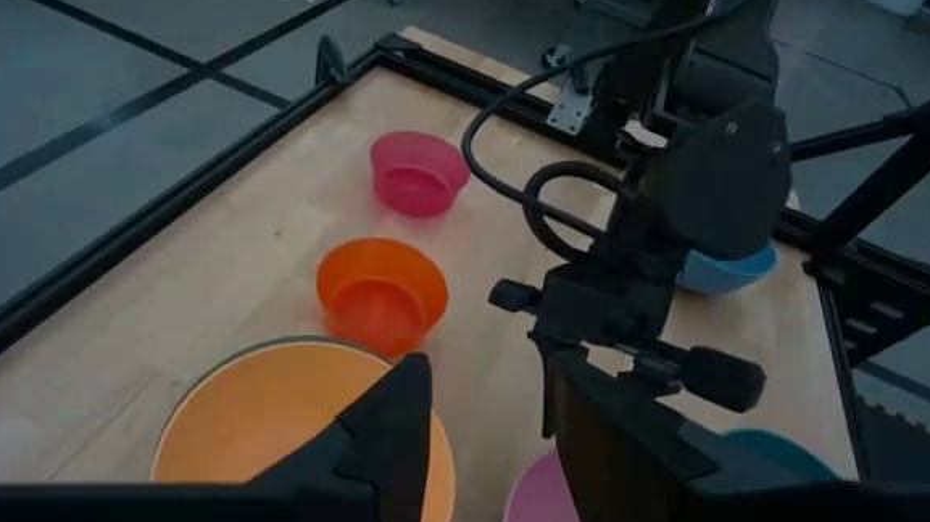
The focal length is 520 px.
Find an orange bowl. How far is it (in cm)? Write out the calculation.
Pixel: (382, 289)
Opposite edges: (318, 270), (440, 317)
Apparent size = sqrt((440 - 318)^2 + (317 - 270)^2) = 131 px
Actual size: about 12.0 cm
Depth = focal length * actual size / apparent size = 520 * 12.0 / 131 = 47.6 cm
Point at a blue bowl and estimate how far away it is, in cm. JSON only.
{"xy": [711, 277], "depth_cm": 59.0}
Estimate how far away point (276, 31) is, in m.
2.260
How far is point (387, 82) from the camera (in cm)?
79.2
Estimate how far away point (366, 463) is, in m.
0.062
